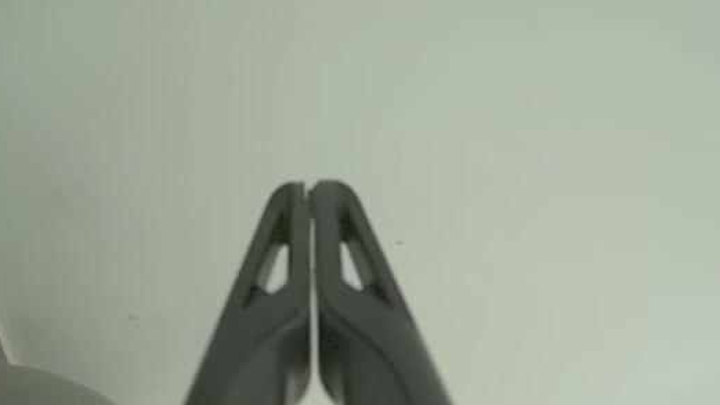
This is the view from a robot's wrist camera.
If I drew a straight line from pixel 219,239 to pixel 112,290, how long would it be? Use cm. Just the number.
16.9
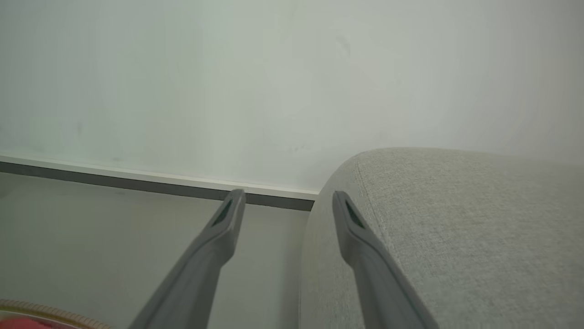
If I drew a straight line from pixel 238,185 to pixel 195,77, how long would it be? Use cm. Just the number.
27.8
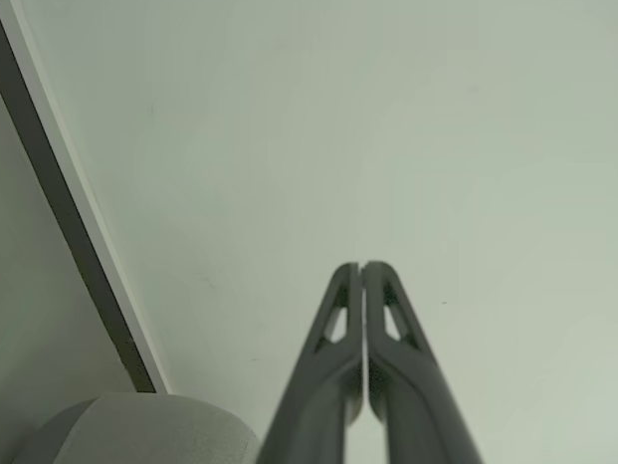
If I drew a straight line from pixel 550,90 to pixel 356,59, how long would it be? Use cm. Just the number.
24.2
